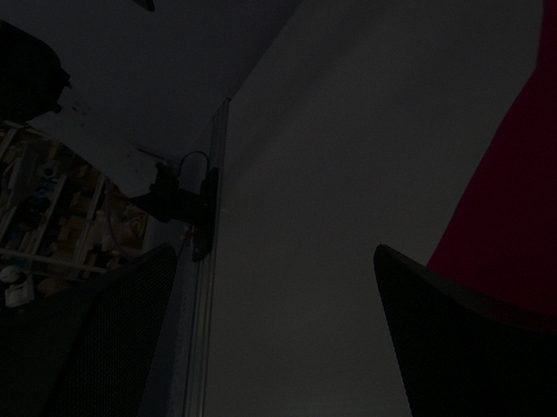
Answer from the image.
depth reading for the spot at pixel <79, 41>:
28.1 inches
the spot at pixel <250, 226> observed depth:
20.6 inches
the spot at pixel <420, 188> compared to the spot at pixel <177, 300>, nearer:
The spot at pixel <420, 188>
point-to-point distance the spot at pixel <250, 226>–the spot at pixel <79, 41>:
22.4 inches
